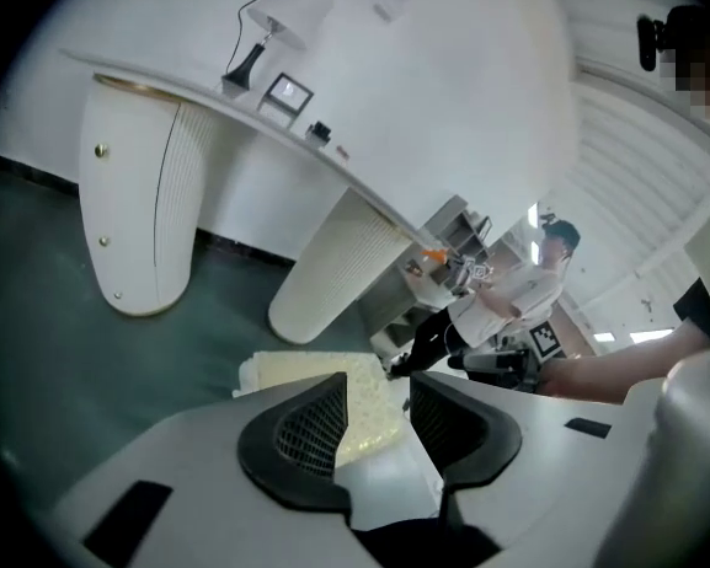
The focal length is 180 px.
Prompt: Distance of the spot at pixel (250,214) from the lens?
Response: 0.785 m

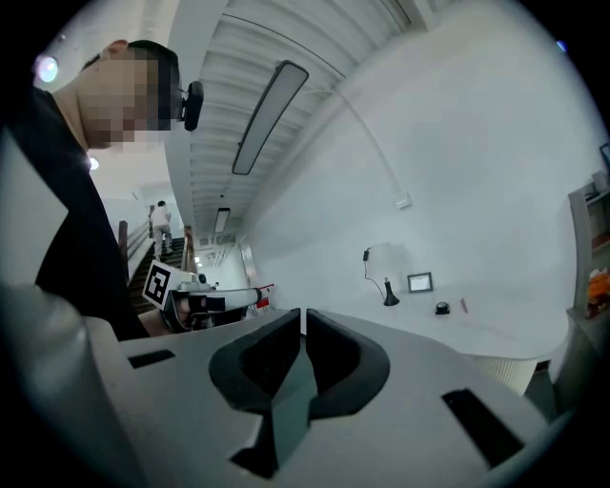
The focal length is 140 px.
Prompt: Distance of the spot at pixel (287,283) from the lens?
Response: 1.881 m

